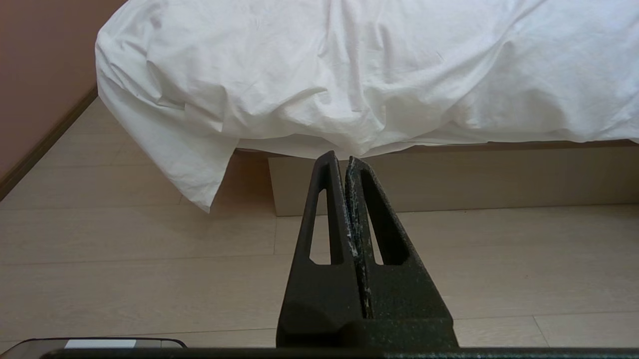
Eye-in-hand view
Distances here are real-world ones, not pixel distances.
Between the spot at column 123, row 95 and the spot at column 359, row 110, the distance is 0.406 m.
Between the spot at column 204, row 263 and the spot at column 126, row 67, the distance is 0.509 m.
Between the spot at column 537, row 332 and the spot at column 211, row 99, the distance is 0.834 m.
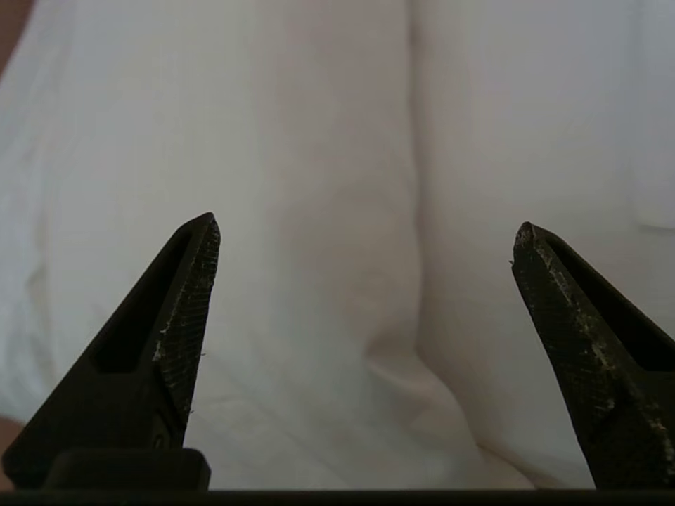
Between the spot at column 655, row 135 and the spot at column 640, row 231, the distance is 0.030 m.
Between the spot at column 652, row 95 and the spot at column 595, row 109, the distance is 0.016 m.
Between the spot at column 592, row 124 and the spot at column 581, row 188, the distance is 0.022 m.
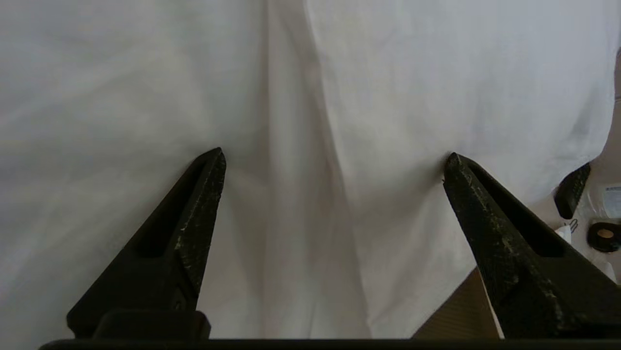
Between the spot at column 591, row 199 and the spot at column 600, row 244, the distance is 0.104 m.
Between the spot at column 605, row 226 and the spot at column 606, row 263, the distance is 0.082 m.
